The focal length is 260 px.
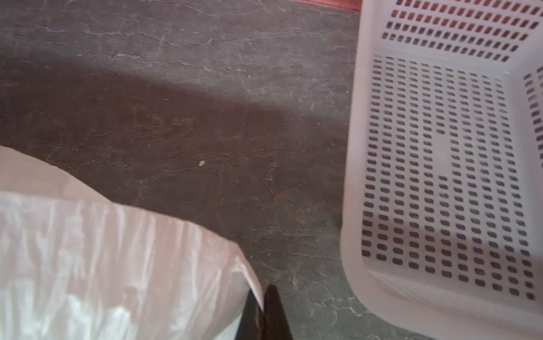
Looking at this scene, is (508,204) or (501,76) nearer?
(508,204)

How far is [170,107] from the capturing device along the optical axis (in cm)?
32.4

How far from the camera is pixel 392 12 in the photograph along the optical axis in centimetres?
33.3

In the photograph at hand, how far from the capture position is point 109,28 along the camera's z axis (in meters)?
0.361

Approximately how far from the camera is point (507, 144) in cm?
32.7

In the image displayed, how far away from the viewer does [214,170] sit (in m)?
0.299

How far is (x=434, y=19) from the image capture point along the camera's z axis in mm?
334

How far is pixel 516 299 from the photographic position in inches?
10.52

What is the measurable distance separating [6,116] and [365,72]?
418 mm

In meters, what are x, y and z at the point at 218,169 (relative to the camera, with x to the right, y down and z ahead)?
(-0.063, -0.001, 0.300)

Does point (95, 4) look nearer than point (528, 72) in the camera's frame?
No

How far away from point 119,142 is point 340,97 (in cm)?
28.4

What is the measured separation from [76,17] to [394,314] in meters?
0.511

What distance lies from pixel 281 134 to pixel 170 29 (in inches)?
8.94

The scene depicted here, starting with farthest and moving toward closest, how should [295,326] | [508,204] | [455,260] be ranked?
[508,204]
[455,260]
[295,326]

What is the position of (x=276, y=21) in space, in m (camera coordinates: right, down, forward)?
(0.006, -0.210, 0.384)

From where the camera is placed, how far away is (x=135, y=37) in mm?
358

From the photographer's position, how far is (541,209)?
28.8 centimetres

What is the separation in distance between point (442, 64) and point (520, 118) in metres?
0.108

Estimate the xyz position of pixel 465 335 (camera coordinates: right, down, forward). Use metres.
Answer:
(0.113, 0.090, 0.163)

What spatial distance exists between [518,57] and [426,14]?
132mm

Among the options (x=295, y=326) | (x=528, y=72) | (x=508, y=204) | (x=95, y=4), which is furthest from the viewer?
(x=95, y=4)

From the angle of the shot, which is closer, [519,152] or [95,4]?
[519,152]
